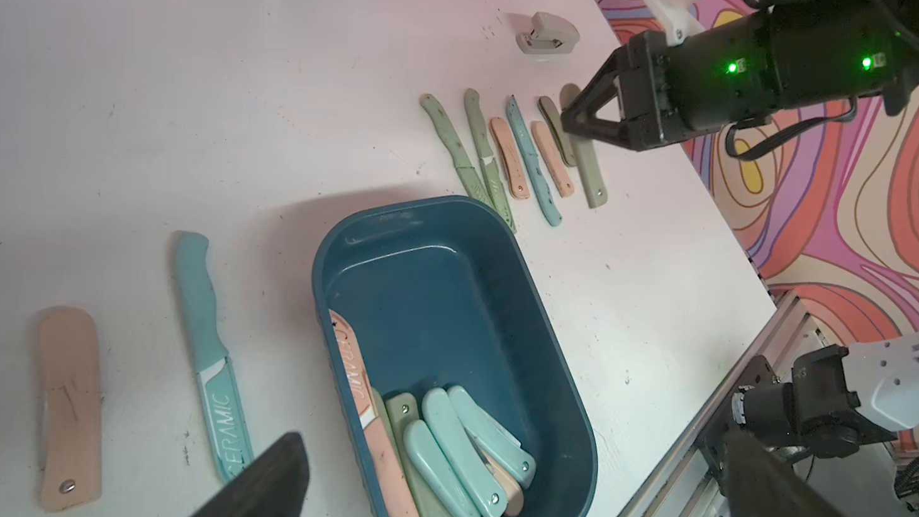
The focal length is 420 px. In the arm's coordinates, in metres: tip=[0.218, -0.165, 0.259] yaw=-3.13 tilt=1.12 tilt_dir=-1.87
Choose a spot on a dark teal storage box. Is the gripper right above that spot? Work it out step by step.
Dark teal storage box: pixel (423, 273)
Going straight down, the gripper lands at: (311, 486)
Error right in the picture ≈ 0.054 m
Error up in the picture ≈ 0.148 m
Picture right, in the arm's axes = (cos(yaw), sin(yaw)) = (cos(-3.13), sin(-3.13)) = (-1.000, -0.012)
Picture up, in the arm's axes = (-sin(yaw), cos(yaw)) = (0.012, -1.000)
Move = error right × picture right + error up × picture up = 0.054 × (-1.000, -0.012) + 0.148 × (0.012, -1.000) = (-0.052, -0.149) m
Goal = tip + move = (0.218, -0.165) + (-0.052, -0.149) = (0.166, -0.314) m
Distance to move = √((-0.052)² + (-0.149)²) = 0.158 m
Lined up (within 0.02 m)? 0.158 ≥ 0.02, so no
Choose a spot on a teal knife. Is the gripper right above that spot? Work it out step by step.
Teal knife: pixel (196, 294)
Going straight down, the gripper lands at: (311, 486)
Error right in the picture ≈ -0.095 m
Error up in the picture ≈ 0.100 m
Picture right, in the arm's axes = (cos(yaw), sin(yaw)) = (cos(-3.13), sin(-3.13)) = (-1.000, -0.012)
Picture up, in the arm's axes = (-sin(yaw), cos(yaw)) = (0.012, -1.000)
Move = error right × picture right + error up × picture up = -0.095 × (-1.000, -0.012) + 0.100 × (0.012, -1.000) = (0.096, -0.099) m
Goal = tip + move = (0.218, -0.165) + (0.096, -0.099) = (0.314, -0.264) m
Distance to move = √(0.096² + (-0.099)²) = 0.138 m
Lined up (within 0.02 m)? 0.138 ≥ 0.02, so no
